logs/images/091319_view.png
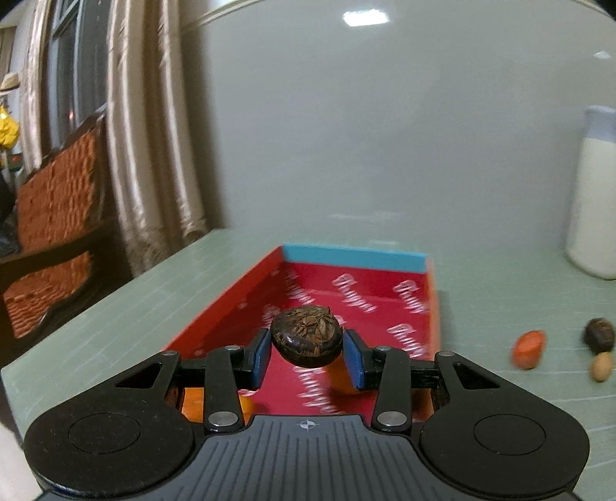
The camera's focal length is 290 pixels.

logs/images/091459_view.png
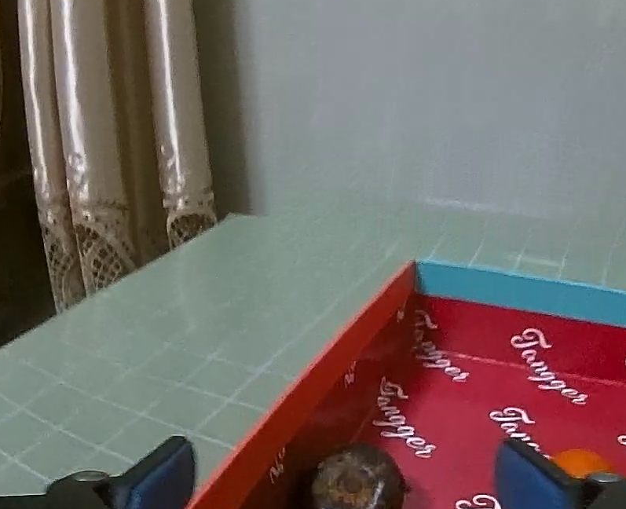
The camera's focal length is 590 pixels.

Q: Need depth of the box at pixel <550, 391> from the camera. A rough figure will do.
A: About 0.30 metres
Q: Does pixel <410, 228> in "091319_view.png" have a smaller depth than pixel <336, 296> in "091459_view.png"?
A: Nope
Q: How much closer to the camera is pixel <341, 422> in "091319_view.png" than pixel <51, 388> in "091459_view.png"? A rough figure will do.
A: 0.27 metres
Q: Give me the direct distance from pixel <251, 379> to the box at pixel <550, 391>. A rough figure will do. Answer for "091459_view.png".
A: About 0.17 metres
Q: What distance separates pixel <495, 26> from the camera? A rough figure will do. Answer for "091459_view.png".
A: About 0.51 metres
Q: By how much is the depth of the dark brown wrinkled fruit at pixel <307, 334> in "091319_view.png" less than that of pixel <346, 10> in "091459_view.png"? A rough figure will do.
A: 0.45 metres
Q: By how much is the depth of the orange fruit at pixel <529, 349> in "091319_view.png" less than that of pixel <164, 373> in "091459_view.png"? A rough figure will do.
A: 0.17 metres
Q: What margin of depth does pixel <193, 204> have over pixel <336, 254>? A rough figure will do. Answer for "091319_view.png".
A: About 0.31 metres
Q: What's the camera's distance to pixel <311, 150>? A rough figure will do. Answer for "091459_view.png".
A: About 0.66 metres
